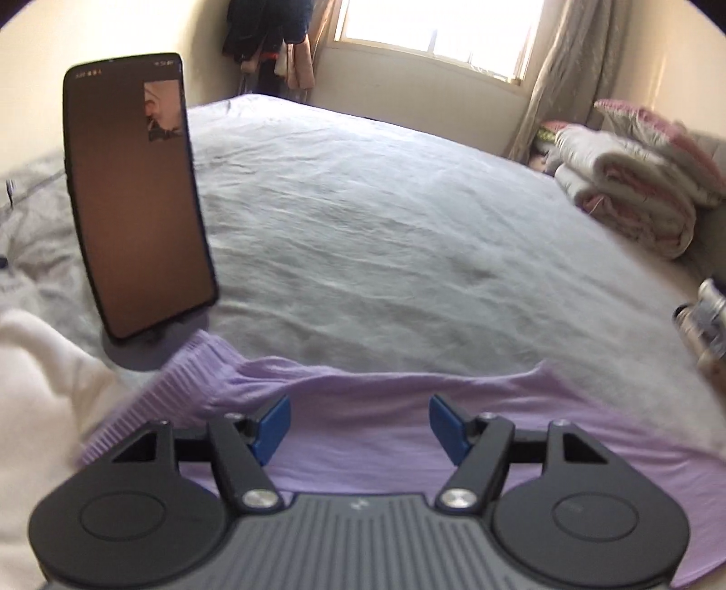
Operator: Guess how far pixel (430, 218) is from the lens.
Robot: 45.9 cm
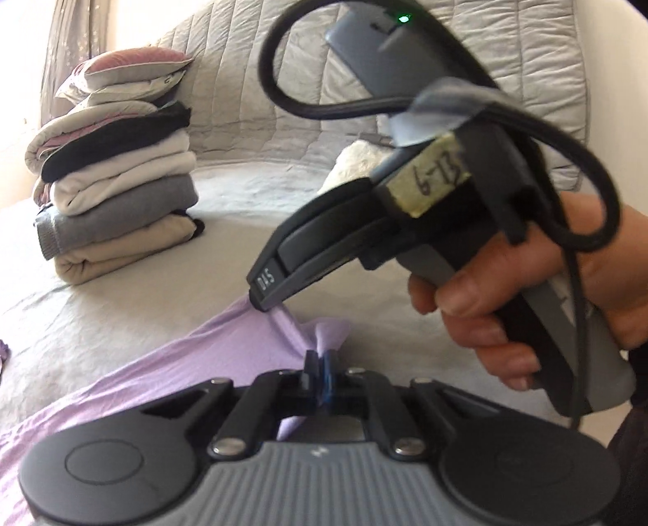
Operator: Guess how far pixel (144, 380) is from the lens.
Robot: 15.1 cm
